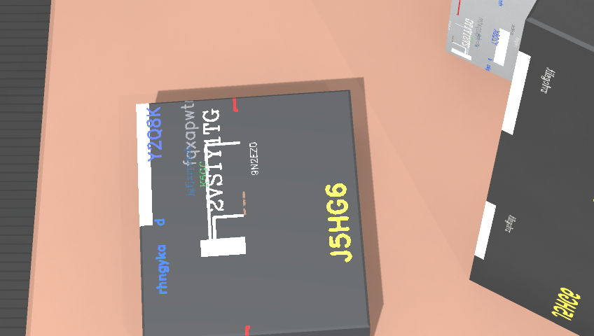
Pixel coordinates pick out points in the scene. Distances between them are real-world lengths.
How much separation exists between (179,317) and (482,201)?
117 millimetres

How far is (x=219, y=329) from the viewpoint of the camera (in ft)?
1.74

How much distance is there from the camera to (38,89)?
151.0 centimetres

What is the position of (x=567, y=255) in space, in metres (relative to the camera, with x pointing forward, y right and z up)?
(0.504, 0.082, -0.027)

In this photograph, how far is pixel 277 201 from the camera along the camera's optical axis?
547 millimetres

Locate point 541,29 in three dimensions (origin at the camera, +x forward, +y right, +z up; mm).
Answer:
(396, 58, 33)

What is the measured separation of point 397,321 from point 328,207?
1.87 inches

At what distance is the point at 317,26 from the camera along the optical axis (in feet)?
1.99

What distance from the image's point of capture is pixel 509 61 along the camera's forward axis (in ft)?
1.91

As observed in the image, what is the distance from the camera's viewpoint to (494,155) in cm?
58.4

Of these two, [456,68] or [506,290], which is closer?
[506,290]

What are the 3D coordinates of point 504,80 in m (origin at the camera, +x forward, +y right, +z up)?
(0.595, 0.074, 0.031)

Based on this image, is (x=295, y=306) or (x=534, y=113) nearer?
(x=534, y=113)

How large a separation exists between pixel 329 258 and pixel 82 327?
3.53 inches

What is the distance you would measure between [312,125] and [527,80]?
14.6cm

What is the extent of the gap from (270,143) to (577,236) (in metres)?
0.12

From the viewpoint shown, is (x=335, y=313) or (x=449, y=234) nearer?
(x=335, y=313)

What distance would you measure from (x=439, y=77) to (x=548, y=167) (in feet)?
0.47

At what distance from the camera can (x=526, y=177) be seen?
1.546 feet

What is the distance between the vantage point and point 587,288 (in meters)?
0.52

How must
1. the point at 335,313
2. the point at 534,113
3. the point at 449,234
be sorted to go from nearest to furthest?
the point at 534,113 < the point at 335,313 < the point at 449,234

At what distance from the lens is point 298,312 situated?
53.1 cm

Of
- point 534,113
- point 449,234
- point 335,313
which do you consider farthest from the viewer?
point 449,234
